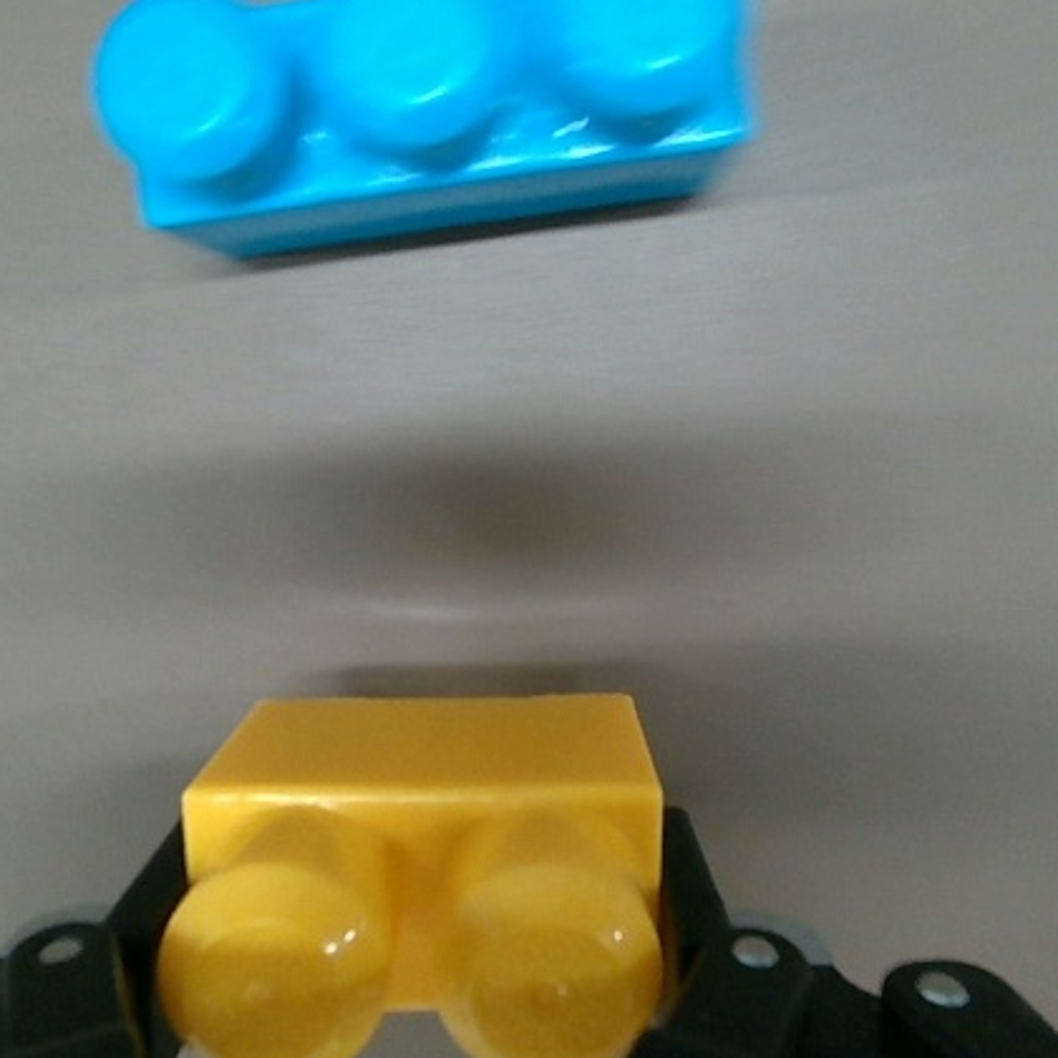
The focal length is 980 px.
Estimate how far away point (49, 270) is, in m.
0.189
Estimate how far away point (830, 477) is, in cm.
18.6
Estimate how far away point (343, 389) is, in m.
0.189
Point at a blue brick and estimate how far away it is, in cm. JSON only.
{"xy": [437, 91], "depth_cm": 13.3}
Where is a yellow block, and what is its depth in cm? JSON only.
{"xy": [449, 857], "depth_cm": 12.8}
